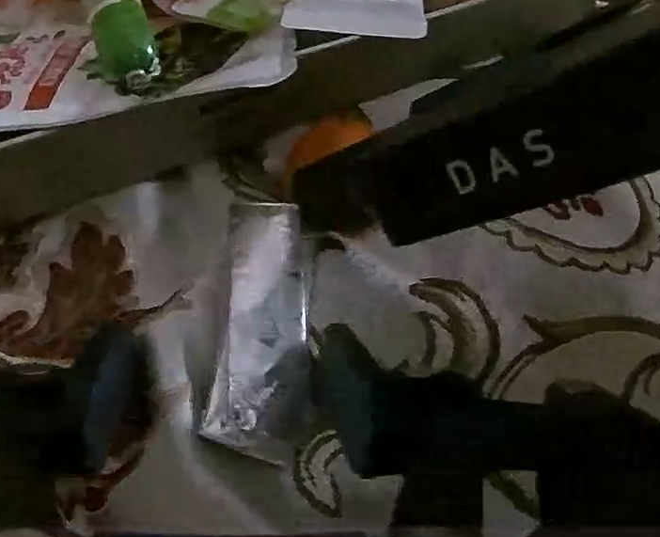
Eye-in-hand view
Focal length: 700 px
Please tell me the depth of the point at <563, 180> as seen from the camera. roughly 0.110 meters
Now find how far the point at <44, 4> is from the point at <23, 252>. roughly 0.120 meters
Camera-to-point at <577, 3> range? roughly 0.270 meters
